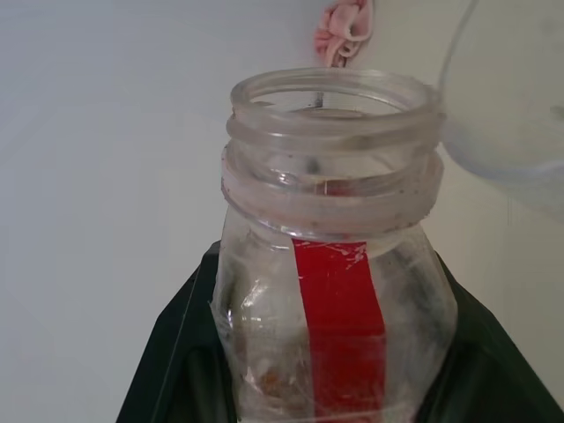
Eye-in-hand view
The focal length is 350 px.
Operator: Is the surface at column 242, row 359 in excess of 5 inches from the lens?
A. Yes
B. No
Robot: B
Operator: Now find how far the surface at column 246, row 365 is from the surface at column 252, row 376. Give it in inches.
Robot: 0.1 inches
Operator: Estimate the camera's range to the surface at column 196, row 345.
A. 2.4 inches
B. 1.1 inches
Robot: A
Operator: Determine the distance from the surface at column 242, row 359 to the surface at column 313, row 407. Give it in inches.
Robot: 0.6 inches
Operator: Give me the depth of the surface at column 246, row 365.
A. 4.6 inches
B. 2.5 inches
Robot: B
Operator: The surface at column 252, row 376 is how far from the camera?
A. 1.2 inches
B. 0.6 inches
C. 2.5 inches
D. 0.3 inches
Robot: C
